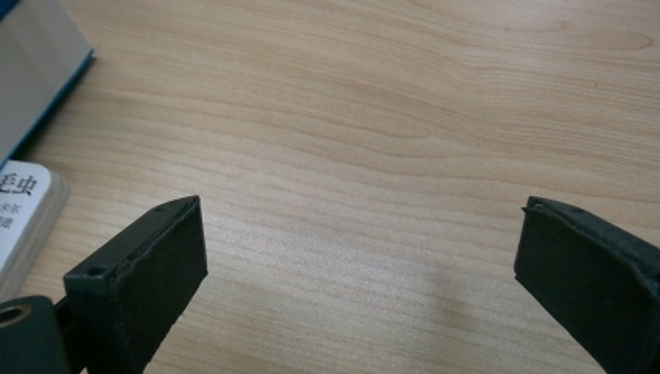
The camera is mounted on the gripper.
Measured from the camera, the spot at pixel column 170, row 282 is 7.3 centimetres away.
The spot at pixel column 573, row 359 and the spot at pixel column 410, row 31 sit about 15.9 centimetres from each other.
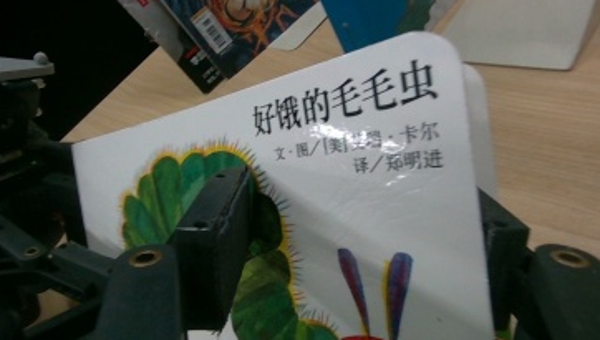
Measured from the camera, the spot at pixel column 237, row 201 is 8.5 centimetres away.
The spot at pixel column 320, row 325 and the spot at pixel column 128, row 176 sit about 11.7 centimetres from each other.
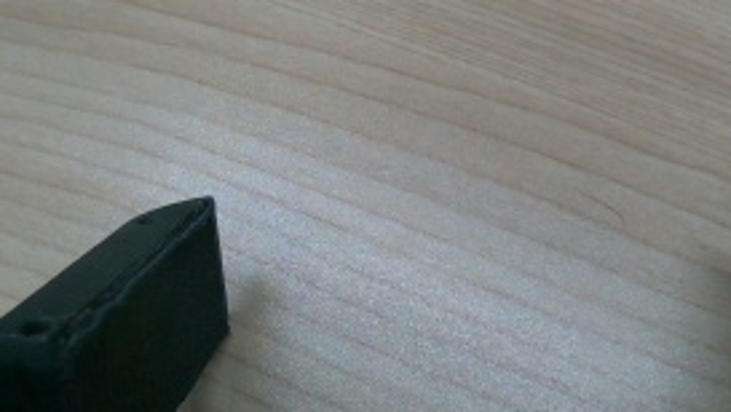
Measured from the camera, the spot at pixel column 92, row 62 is 13.0 centimetres away.
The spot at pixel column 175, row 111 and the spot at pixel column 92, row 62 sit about 2.4 centimetres from each other.
